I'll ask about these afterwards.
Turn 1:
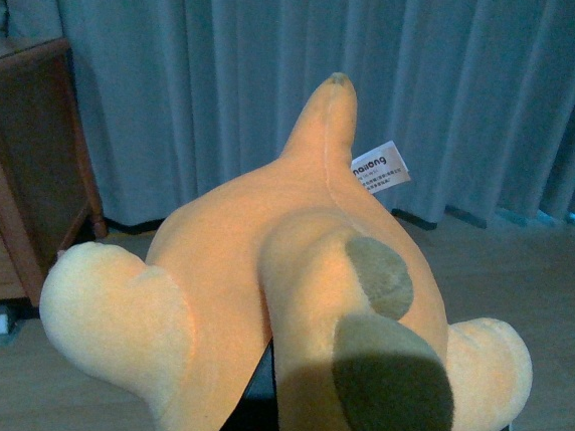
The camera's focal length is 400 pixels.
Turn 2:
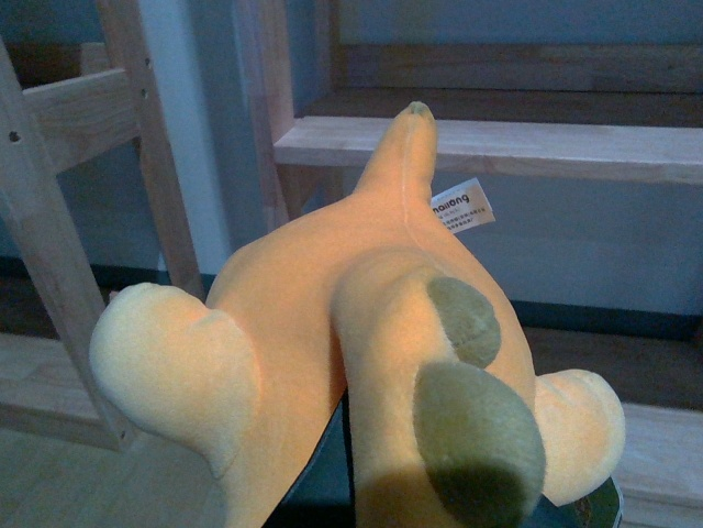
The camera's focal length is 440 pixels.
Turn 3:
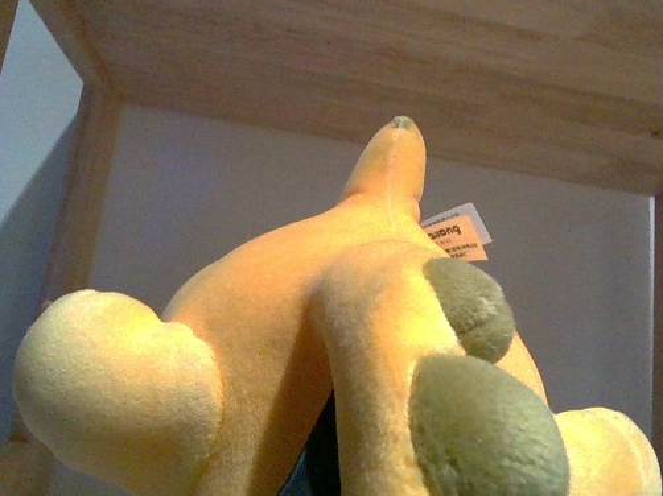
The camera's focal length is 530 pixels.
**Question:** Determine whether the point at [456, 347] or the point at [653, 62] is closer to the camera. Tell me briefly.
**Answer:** The nearer one is the point at [456, 347].

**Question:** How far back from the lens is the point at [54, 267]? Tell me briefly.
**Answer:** Estimated at 0.439 m.

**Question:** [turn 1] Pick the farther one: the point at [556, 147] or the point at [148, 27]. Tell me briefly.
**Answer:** The point at [556, 147], by depth.

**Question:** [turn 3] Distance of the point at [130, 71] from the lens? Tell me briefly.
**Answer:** Around 0.426 m.

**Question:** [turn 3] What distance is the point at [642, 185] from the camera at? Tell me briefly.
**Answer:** I'd say 0.573 m.

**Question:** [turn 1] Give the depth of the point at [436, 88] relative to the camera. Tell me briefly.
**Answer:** Estimated at 0.985 m.

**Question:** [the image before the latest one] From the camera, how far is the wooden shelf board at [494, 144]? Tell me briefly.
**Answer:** About 0.395 m.

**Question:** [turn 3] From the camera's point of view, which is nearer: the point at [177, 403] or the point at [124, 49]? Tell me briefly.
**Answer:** Pretty sure it's the point at [177, 403].

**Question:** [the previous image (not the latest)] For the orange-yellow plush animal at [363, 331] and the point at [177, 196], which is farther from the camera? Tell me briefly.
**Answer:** The point at [177, 196] is further away.

